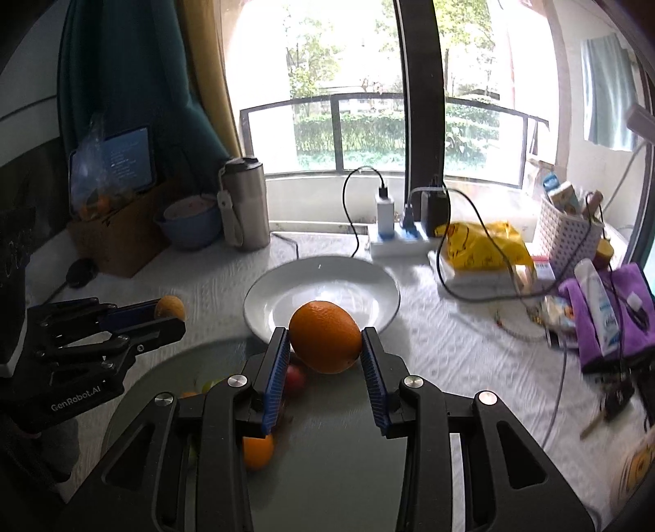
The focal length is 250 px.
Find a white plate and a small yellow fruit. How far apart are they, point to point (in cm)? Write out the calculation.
White plate: pixel (355, 285), depth ≈ 33.1 cm
Small yellow fruit: pixel (169, 307), depth ≈ 15.4 cm
Offset in the image plane ≈ 15.3 cm
Depth offset = 33.1 − 15.4 = 17.7 cm
Distance = √(offset in the image plane² + depth offset²) = √(15.3² + 17.7²) = 23.4 cm
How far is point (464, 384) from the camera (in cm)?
19.2
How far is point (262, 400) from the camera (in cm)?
7.2
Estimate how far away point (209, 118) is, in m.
0.366
